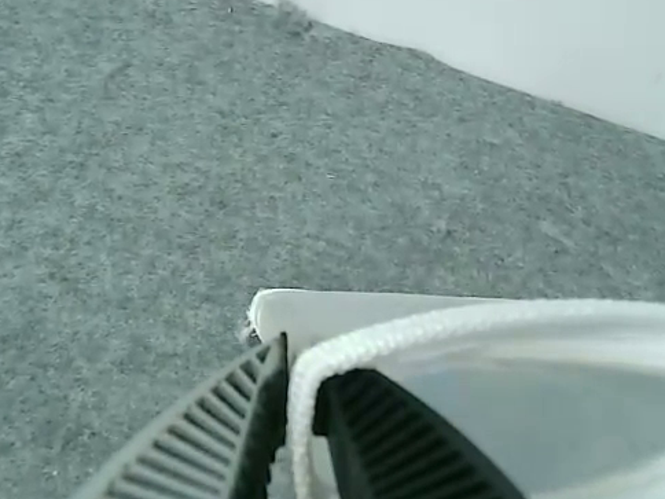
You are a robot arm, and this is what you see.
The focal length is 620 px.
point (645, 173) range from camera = 368 mm
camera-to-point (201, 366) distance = 278 mm
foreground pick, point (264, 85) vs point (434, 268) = point (434, 268)
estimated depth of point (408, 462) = 93 mm
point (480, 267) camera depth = 320 mm
